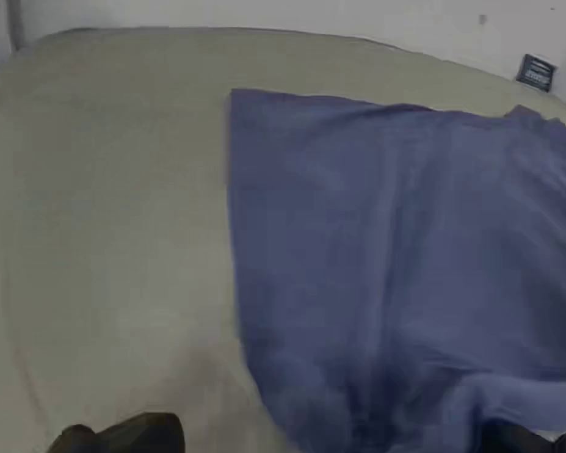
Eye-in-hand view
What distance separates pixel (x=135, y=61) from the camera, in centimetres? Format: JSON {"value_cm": 56.8}
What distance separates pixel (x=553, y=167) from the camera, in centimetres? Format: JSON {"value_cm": 41.8}
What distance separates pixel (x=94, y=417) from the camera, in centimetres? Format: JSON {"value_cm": 15.1}
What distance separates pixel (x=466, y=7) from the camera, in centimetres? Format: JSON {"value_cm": 90.5}
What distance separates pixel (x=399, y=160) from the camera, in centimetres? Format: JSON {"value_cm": 34.1}
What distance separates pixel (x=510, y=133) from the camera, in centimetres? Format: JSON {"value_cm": 46.0}
